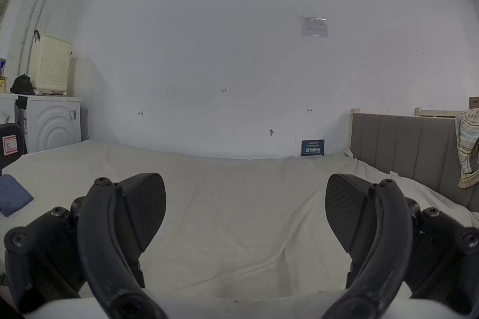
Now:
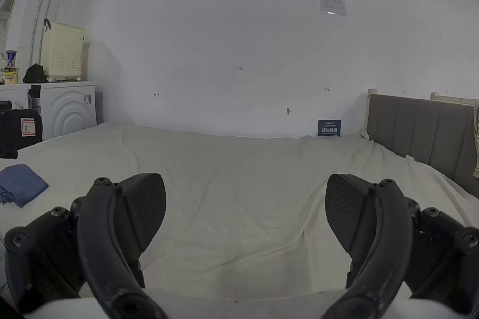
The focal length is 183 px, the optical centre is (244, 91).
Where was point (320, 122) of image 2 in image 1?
[304, 142]
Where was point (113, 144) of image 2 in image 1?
[97, 161]
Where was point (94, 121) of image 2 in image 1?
[78, 138]
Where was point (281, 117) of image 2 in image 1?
[264, 137]
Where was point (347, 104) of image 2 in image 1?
[330, 124]
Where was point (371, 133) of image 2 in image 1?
[355, 151]
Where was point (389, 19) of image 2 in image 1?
[371, 39]
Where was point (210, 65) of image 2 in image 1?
[195, 86]
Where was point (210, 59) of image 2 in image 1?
[194, 80]
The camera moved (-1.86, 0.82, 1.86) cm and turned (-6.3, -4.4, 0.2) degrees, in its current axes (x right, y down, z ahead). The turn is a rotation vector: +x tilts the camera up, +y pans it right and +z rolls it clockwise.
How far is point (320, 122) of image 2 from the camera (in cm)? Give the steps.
Same point in image 1: (304, 142)
Lens distortion: too large to triangulate
Depth by eye ~ 120.9 cm
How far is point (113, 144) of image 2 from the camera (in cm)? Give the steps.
Same point in image 1: (97, 161)
Lens distortion: too large to triangulate
Depth by eye ~ 79.0 cm
